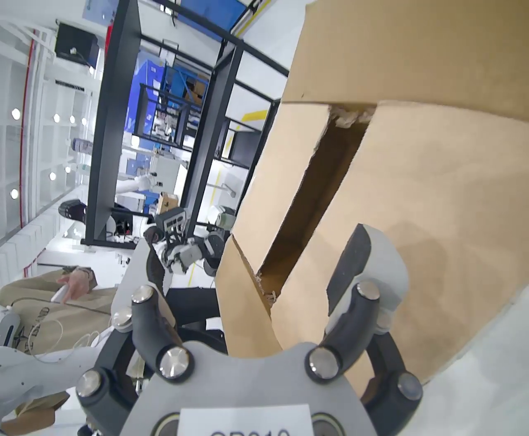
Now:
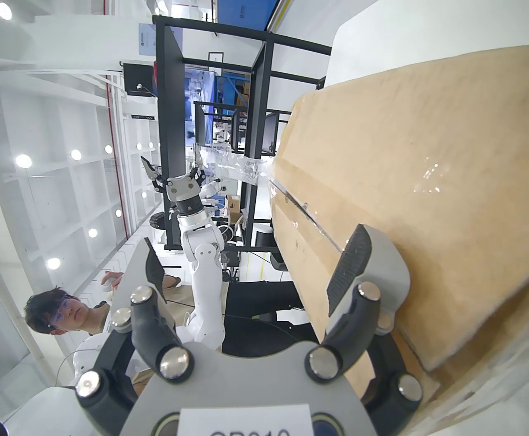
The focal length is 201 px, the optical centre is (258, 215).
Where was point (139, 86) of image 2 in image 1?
[73, 50]
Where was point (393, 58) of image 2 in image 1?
hidden
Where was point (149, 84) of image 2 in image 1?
[86, 52]
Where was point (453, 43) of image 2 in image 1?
hidden
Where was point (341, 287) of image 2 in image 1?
on the gripper
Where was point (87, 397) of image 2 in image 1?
on the gripper
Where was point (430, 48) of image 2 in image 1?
hidden
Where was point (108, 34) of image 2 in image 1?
out of view
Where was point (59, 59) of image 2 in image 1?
out of view
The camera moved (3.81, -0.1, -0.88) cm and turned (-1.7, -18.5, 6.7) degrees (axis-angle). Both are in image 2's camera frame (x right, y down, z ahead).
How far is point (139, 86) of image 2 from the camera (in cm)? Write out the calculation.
In image 1: (73, 50)
Lens distortion: too large to triangulate
Depth by eye ≈ 321.4 cm
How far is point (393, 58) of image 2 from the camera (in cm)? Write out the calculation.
In image 1: hidden, so can't triangulate
Depth by eye ≈ 30.5 cm
